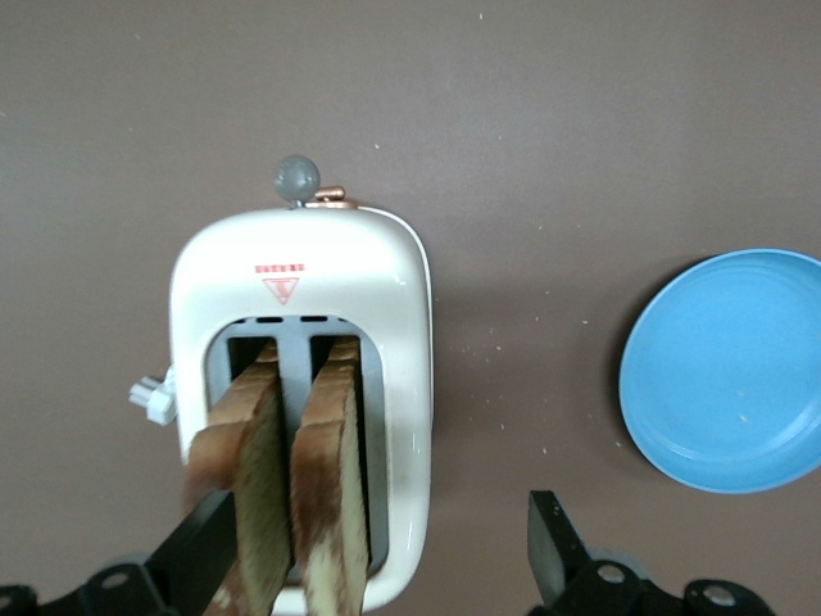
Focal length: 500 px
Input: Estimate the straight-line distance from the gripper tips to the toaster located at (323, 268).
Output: Roughly 4 inches
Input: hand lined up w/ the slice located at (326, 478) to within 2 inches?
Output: Yes
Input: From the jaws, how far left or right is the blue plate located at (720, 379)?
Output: 10 inches right
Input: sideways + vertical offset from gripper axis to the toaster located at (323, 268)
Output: 1 inch left, then 3 inches up
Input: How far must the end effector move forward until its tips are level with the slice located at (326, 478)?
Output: Roughly 1 inch
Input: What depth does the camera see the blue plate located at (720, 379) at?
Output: Roughly 16 inches
